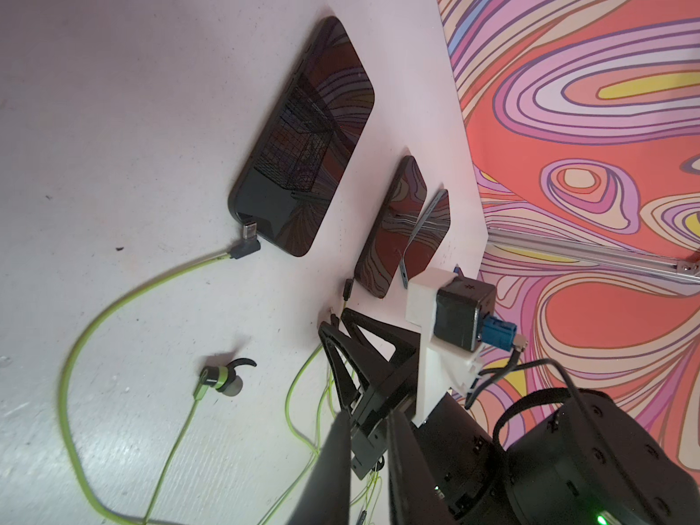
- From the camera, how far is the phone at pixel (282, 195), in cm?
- Around 19.6 centimetres.
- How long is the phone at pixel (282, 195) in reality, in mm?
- close to 148 millimetres
